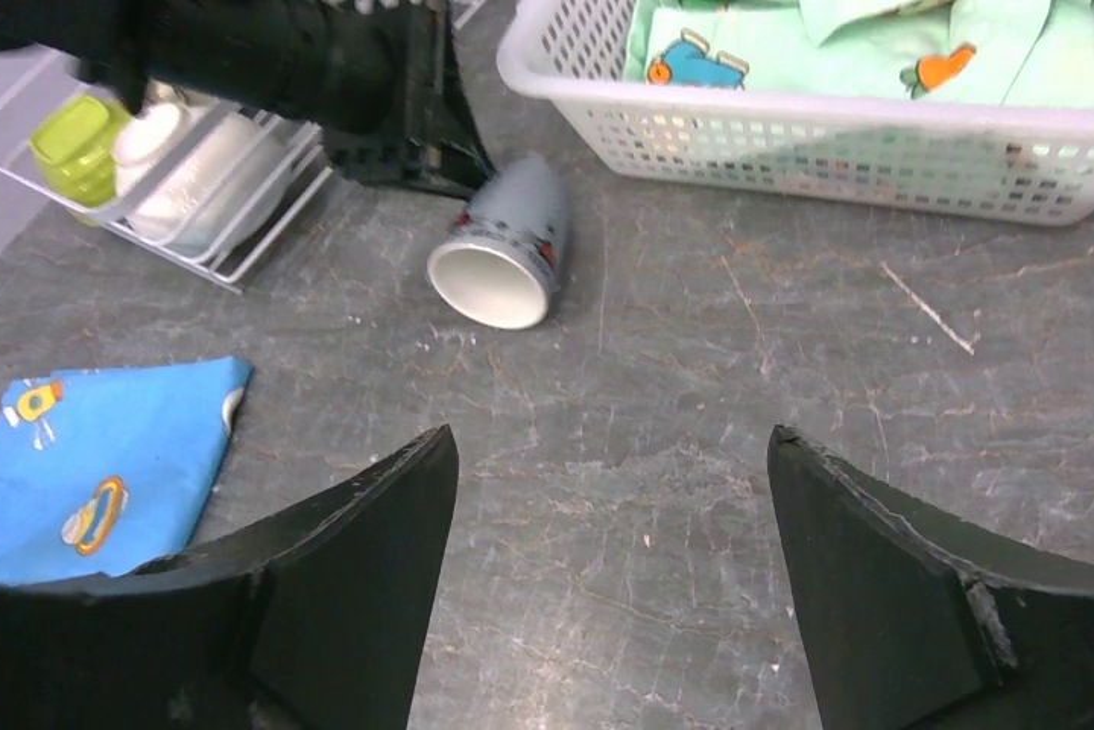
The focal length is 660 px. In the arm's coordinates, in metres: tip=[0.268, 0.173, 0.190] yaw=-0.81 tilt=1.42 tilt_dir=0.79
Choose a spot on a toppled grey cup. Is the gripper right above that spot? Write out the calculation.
Toppled grey cup: at (509, 228)
Going straight down, the gripper lands at: (705, 597)
Gap right in the picture ~ -0.087 m
Gap up in the picture ~ 0.185 m
Picture right, in the arm's axes = (cos(yaw), sin(yaw)) = (cos(-0.81), sin(-0.81)) = (0.689, -0.724)
Picture up, in the arm's axes = (-sin(yaw), cos(yaw)) = (0.724, 0.689)
Move = gap right * picture right + gap up * picture up = -0.087 * (0.689, -0.724) + 0.185 * (0.724, 0.689) = (0.074, 0.190) m
New position = tip + move = (0.268, 0.173) + (0.074, 0.190) = (0.342, 0.363) m
Length of the move = sqrt(0.074**2 + 0.190**2) = 0.204 m
Lined up (within 0.02 m)? 0.204 >= 0.02, so no
